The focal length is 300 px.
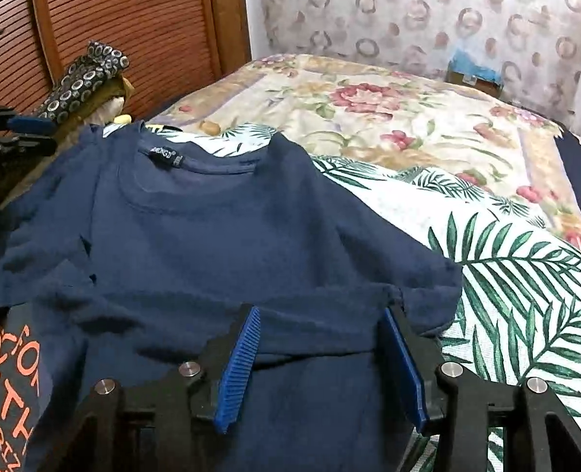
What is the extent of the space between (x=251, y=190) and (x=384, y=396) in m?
0.129

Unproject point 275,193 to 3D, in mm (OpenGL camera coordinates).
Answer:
(-9, 24, -166)

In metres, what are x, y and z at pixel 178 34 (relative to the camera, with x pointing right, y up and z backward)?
(-0.434, 0.739, -0.872)

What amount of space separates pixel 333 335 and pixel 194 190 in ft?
0.400

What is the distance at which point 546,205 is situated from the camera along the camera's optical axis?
46.0 centimetres

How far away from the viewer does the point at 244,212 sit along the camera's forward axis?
16.3 centimetres

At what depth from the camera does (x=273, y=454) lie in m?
0.080

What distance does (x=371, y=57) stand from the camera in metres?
1.575

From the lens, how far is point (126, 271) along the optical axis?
141 millimetres

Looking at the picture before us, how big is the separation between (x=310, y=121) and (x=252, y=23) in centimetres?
162.9

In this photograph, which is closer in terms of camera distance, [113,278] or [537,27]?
[113,278]

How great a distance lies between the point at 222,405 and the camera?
67 millimetres

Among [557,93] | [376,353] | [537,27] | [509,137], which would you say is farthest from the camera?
[557,93]

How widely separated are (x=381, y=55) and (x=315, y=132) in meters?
1.340

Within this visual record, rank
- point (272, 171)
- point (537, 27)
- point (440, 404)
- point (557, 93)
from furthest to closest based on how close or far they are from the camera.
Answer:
point (557, 93)
point (537, 27)
point (272, 171)
point (440, 404)

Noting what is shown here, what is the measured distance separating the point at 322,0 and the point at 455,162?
1.582 m

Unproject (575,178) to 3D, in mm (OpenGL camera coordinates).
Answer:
(785, 164, -538)

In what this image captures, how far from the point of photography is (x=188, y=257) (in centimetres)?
14.6

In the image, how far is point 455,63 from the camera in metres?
1.308

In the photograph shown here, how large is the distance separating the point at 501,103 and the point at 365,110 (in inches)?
24.28

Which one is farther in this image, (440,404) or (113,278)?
(113,278)

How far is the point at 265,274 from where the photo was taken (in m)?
0.137

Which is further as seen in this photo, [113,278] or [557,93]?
[557,93]
